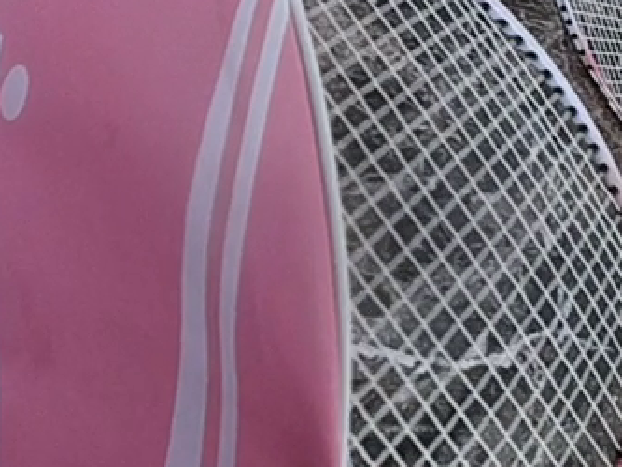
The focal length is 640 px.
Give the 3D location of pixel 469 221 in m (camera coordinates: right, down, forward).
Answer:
(0.071, -0.005, 0.280)

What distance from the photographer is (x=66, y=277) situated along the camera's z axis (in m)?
0.16

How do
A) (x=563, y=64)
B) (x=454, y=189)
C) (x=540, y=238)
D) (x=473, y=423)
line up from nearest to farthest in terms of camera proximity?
(x=473, y=423)
(x=454, y=189)
(x=540, y=238)
(x=563, y=64)

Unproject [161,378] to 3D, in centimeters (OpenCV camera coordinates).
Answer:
(-3.7, 3.6, 15.6)

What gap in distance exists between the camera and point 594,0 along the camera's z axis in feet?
1.28

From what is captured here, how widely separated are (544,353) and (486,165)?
0.09 m

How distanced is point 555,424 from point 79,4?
0.27 metres

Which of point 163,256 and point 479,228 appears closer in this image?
point 163,256

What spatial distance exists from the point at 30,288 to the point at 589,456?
27.3 centimetres

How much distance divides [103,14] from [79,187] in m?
0.05

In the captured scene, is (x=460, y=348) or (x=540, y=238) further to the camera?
(x=540, y=238)

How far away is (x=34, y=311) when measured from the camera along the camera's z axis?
15.6 cm

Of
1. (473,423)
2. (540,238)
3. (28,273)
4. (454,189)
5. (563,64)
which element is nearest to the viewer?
(28,273)

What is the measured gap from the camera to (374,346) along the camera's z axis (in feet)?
0.79

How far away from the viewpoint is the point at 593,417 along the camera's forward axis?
29.9 cm

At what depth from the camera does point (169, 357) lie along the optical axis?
0.16 metres

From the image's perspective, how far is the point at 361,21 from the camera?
27.1 centimetres

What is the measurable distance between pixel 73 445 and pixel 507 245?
0.690 feet

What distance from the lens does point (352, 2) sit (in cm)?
27.0

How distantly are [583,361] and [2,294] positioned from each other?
10.60 inches

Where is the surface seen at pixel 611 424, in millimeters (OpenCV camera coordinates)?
(158, 103, 304)

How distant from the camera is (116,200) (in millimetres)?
159

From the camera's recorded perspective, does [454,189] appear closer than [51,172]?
No
